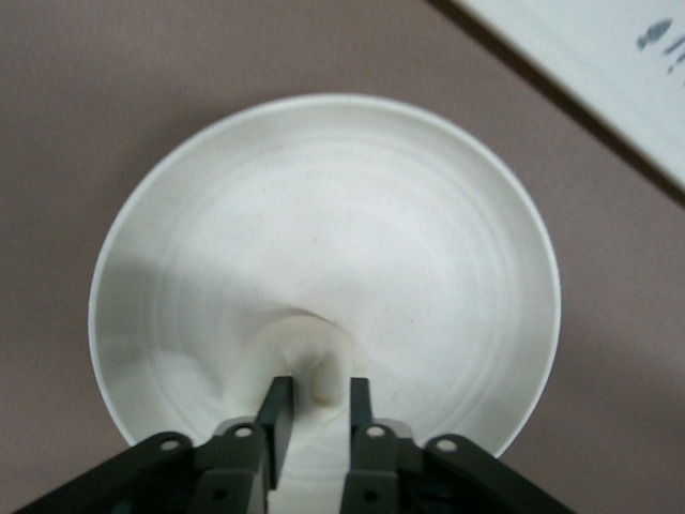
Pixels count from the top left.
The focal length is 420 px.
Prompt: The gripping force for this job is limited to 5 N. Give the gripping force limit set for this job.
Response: The gripping force limit is 5 N.

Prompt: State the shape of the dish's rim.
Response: The rim is round.

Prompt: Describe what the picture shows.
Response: A black two-fingered gripper reaches over a white dish holding a small pale, rounded item, on a brownish surface with part of a white object with dark markings in the top right corner.

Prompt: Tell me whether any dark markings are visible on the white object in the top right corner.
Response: Yes, there are some dark markings on it.

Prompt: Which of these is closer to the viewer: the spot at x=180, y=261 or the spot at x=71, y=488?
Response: spot at x=71, y=488

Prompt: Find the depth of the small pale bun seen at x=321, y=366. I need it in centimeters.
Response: 17.4

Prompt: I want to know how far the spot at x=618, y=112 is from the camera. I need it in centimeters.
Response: 18.3

